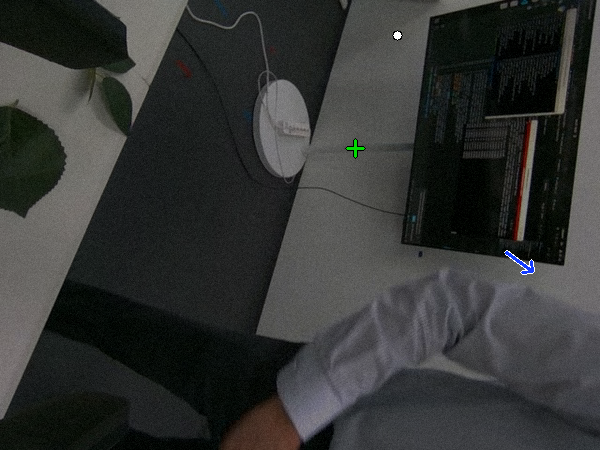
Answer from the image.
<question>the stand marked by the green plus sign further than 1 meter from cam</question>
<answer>Yes.</answer>
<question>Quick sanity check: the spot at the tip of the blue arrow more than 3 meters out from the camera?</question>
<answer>No.</answer>
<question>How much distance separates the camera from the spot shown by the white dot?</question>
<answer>2.35 meters.</answer>
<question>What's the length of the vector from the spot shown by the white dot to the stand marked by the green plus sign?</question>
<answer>0.90 meters.</answer>
